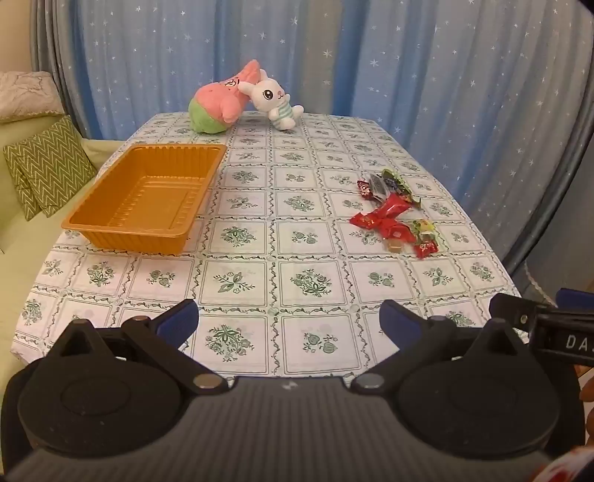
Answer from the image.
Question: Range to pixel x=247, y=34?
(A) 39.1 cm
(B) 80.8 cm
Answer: B

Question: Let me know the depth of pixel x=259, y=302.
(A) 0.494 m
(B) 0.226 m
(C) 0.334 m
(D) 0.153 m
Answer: C

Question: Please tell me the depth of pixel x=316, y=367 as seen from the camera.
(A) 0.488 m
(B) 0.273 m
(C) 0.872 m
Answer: B

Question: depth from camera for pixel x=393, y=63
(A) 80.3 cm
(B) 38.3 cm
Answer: A

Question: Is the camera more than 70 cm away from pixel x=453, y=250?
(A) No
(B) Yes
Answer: A

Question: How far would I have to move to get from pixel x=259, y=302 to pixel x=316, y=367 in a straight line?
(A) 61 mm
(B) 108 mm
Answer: B

